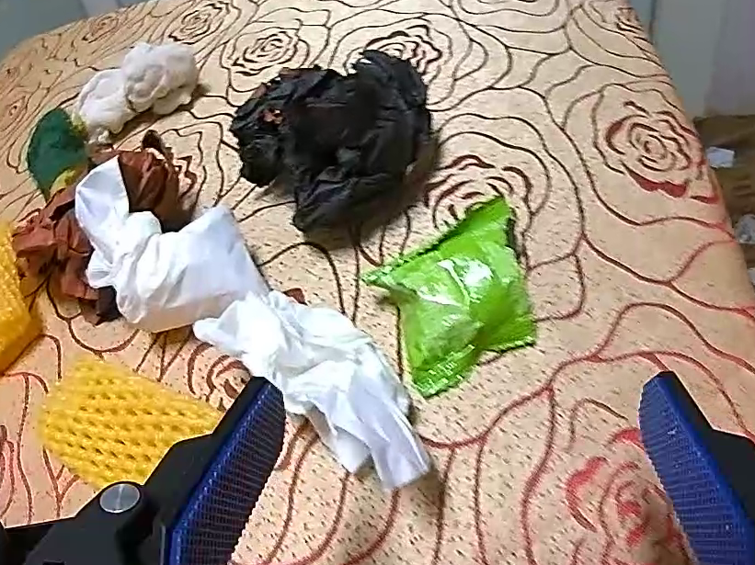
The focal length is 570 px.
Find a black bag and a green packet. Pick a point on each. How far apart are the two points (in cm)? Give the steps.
Black bag: at (339, 134), depth ≈ 20.6 cm
Green packet: at (463, 295), depth ≈ 18.7 cm
Gap across the image ≈ 7.4 cm
Depth gap = 20.6 − 18.7 = 1.9 cm
Straight-line distance = √(gap across the image² + depth gap²) = √(7.4² + 1.9²) = 7.6 cm
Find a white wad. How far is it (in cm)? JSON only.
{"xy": [142, 84], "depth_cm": 29.6}
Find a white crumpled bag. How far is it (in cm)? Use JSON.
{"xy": [339, 373], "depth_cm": 15.6}
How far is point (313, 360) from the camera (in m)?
0.163
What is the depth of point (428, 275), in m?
0.191
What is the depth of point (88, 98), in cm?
30.3
